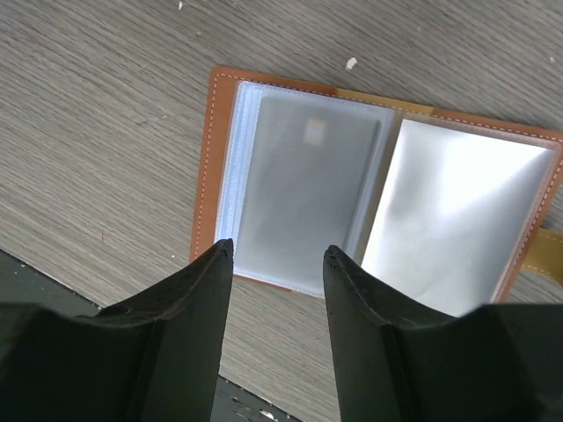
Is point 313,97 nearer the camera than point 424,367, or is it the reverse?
Going with point 424,367.

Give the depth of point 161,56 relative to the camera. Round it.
About 6 in.

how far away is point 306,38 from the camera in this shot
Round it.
Approximately 6 in.

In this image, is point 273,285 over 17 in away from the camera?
no

